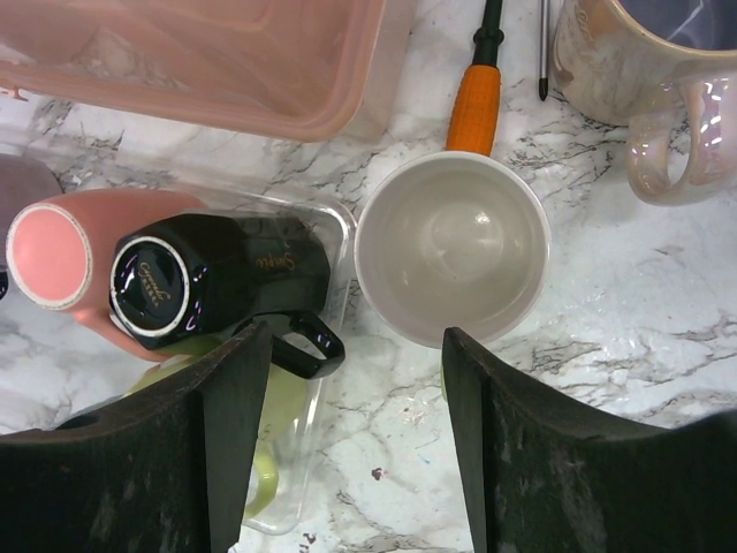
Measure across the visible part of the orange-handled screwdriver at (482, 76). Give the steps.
Actual size ≈ 2.1 cm
Opposite edges: (464, 73), (500, 80)
Size in pixels = √((500 - 464)² + (80 - 73)²) = 37 px
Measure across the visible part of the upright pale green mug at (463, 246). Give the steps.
Actual size ≈ 7.9 cm
Opposite edges: (356, 260), (549, 236)
Size in pixels = √((549 - 356)² + (260 - 236)²) = 194 px
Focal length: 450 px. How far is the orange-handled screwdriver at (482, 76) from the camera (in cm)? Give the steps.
Depth = focal length × actual size / size in pixels = 450 × 2.1 / 37 = 25.5 cm
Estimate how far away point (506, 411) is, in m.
0.083
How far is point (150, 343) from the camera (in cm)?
20.9
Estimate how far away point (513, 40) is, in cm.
26.1
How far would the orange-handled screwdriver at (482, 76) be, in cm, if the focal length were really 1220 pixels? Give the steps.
Depth = focal length × actual size / size in pixels = 1220 × 2.1 / 37 = 69.2 cm
